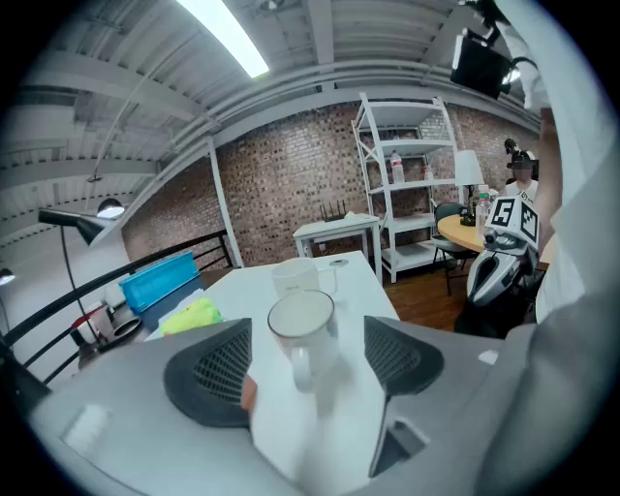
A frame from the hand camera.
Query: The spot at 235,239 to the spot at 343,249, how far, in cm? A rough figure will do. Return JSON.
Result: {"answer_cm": 179}
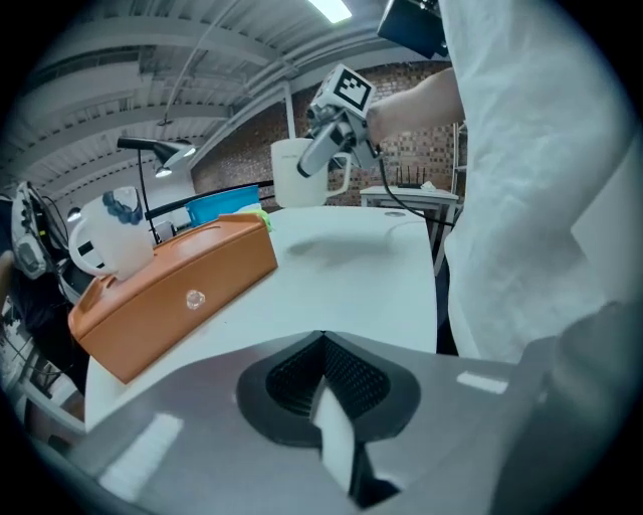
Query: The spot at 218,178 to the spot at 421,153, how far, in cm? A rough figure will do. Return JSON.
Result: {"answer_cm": 485}
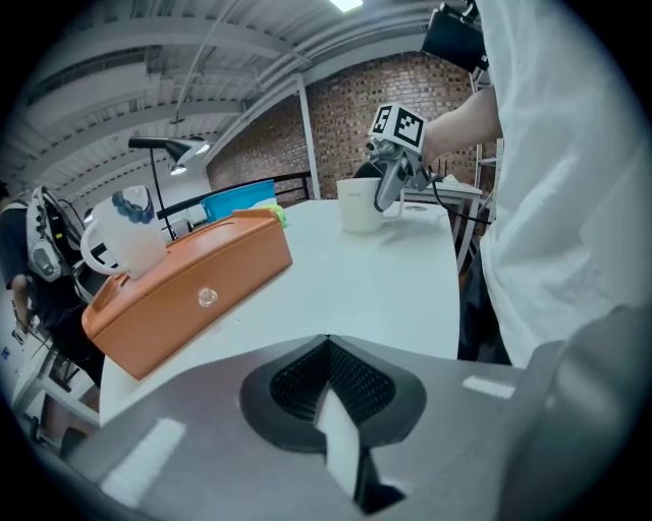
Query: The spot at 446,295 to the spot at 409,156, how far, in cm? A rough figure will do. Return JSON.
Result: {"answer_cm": 22}
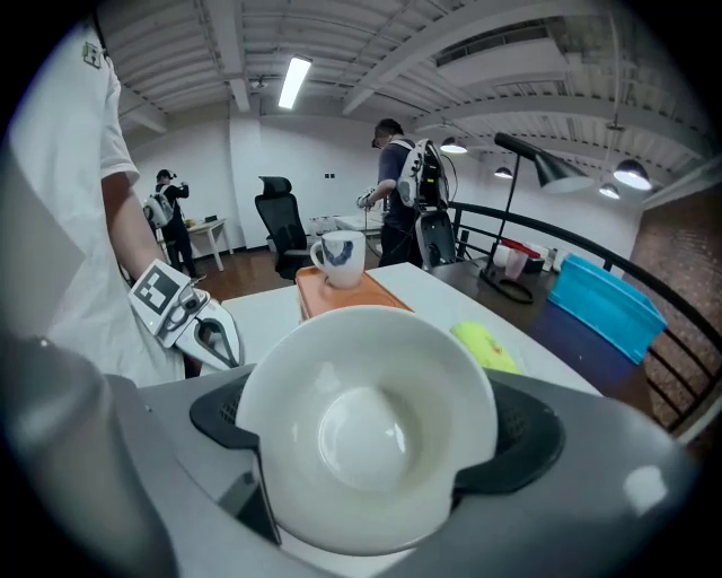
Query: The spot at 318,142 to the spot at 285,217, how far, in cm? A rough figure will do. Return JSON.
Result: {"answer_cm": 282}
